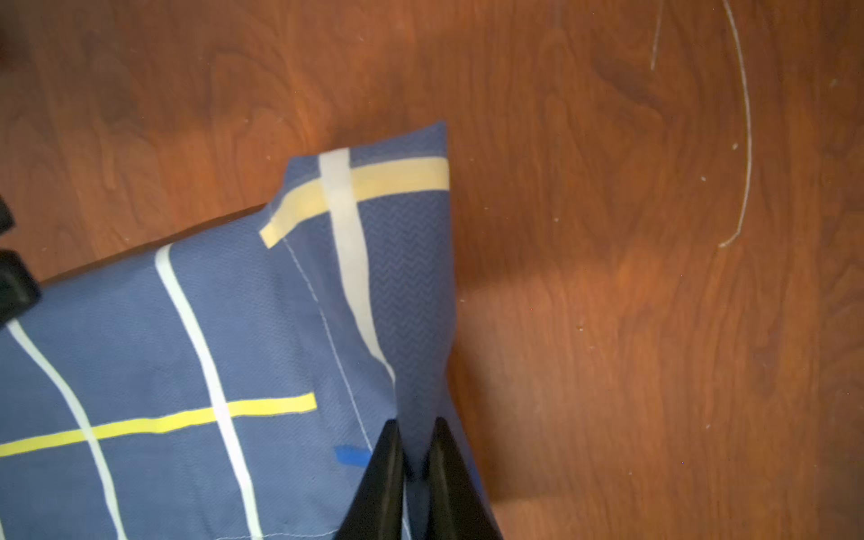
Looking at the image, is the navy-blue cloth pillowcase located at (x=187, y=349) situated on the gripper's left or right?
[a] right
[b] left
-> b
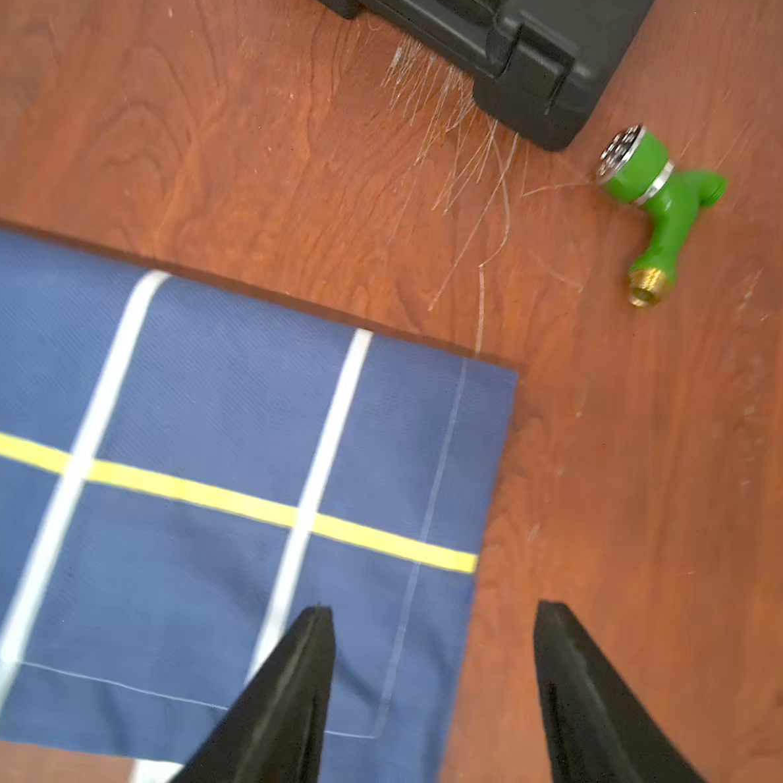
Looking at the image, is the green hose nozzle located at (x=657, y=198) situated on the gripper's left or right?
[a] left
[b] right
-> b
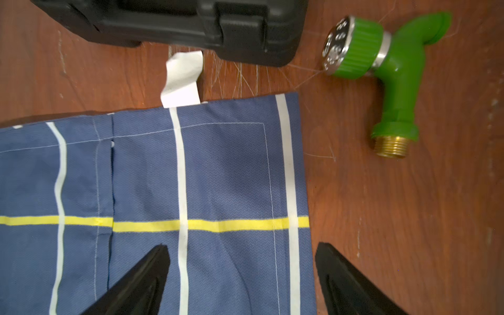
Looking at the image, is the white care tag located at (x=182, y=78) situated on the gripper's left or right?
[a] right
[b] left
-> b
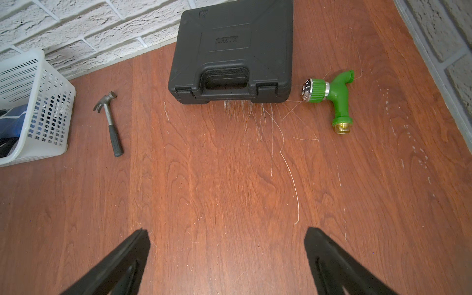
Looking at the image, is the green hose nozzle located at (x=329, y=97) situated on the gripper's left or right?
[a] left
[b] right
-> b
